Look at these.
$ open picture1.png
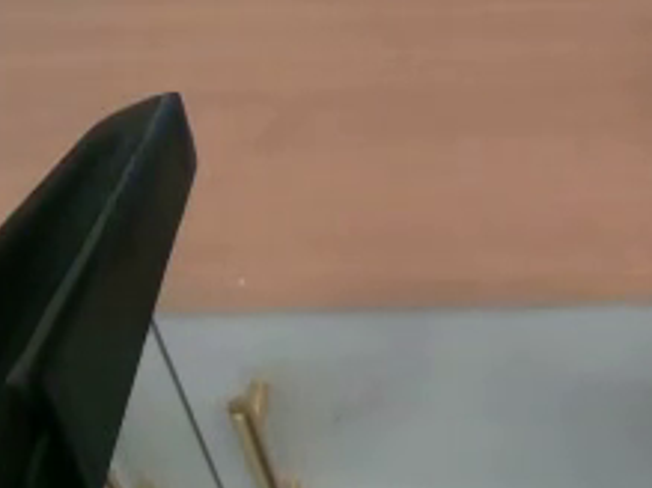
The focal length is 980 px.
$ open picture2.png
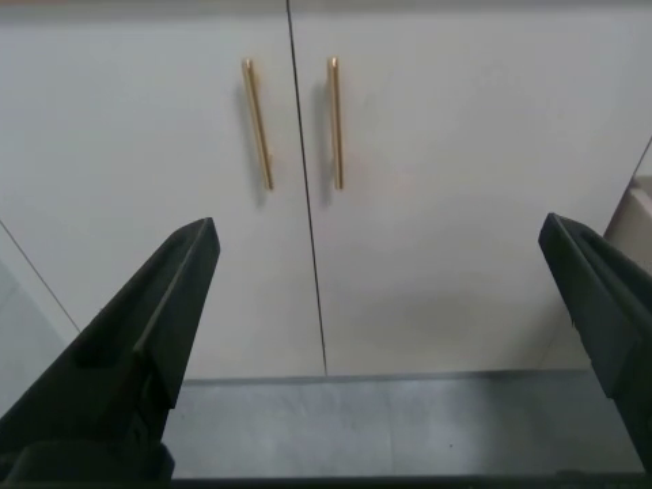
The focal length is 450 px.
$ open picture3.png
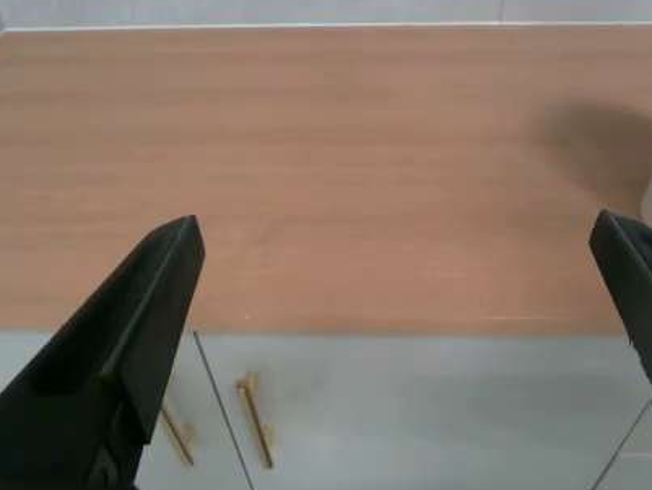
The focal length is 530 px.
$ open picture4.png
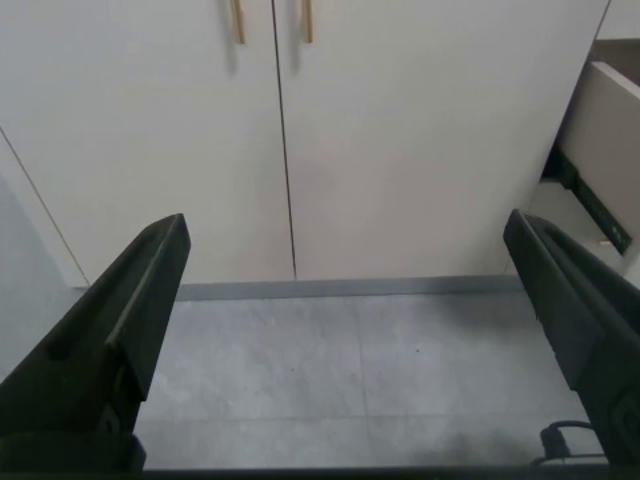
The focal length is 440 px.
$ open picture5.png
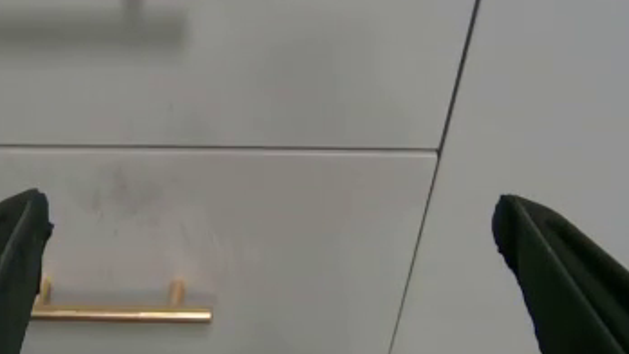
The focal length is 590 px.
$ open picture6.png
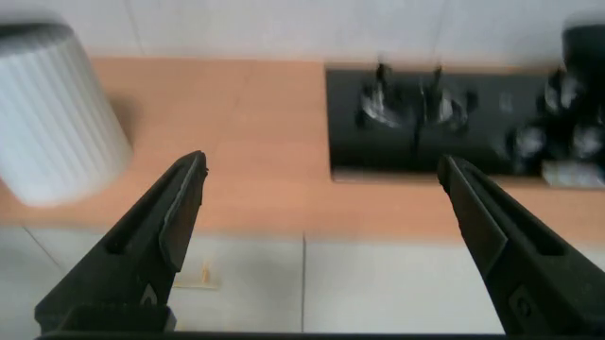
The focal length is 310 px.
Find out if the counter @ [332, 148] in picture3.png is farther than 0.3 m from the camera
yes
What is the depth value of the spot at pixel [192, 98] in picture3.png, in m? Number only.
0.672
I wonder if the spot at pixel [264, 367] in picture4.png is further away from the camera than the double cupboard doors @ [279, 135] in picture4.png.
yes
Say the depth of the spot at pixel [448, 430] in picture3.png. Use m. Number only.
0.521
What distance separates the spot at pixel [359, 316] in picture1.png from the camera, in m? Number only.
0.404
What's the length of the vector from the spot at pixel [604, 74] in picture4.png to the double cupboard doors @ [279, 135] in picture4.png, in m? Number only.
0.449
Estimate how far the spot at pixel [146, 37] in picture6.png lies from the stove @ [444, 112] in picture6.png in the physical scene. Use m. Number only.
0.805
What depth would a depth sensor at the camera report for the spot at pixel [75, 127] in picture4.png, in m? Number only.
0.618
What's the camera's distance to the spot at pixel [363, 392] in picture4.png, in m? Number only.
0.801
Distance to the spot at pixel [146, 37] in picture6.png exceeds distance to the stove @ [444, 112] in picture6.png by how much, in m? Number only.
0.244
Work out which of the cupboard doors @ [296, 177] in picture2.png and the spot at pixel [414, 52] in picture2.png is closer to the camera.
spot at pixel [414, 52] in picture2.png
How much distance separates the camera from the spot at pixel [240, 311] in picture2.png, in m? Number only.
0.716
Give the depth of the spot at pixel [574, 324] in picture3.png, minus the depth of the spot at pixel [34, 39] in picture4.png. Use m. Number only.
-0.160
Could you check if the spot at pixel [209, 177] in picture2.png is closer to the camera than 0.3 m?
no
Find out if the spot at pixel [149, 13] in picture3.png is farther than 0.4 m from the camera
yes
